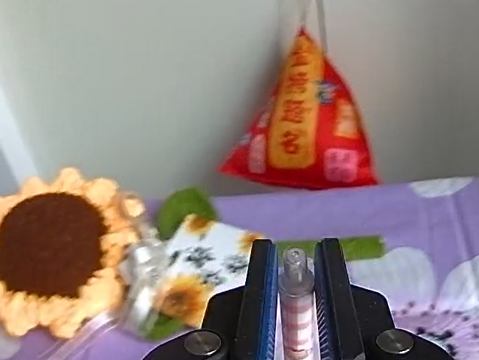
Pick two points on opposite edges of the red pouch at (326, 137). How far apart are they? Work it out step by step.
True size ≈ 15.0 cm
Edge pixels: (268, 103), (371, 163)
Size in the image = √((371 - 268)² + (163 - 103)²) = 119 px
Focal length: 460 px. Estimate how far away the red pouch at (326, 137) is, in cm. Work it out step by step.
Depth = focal length · true size / size in the image = 460 · 15.0 / 119 = 58.0 cm
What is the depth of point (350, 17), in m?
0.615
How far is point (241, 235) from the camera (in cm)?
42.5
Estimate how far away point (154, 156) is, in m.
0.738
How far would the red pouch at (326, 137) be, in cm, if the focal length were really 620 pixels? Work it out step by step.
Depth = focal length · true size / size in the image = 620 · 15.0 / 119 = 78.2 cm
